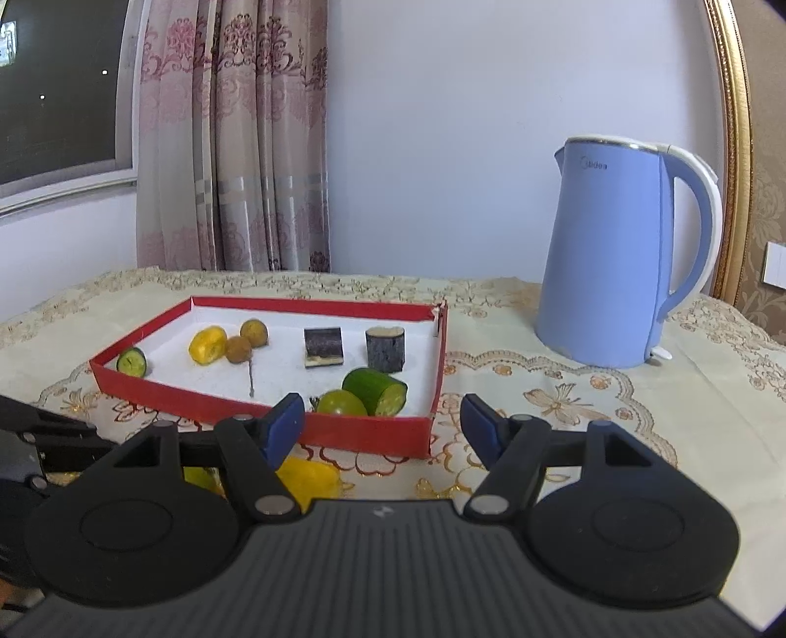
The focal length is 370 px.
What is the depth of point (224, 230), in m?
0.943
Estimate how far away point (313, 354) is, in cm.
31.9
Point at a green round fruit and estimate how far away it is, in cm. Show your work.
Position in the image: (337, 402)
Edges: (319, 400), (363, 404)
Size in pixels = √((363 - 319)² + (404 - 400)²) = 44 px
Physical size ≈ 2.9 cm
Depth = focal length · physical size / size in pixels = 370 · 2.9 / 44 = 24.4 cm
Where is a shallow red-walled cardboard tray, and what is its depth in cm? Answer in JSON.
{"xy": [375, 435], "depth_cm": 21.8}
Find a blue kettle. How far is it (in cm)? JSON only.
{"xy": [607, 300], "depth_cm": 31.1}
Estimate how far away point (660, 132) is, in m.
0.624
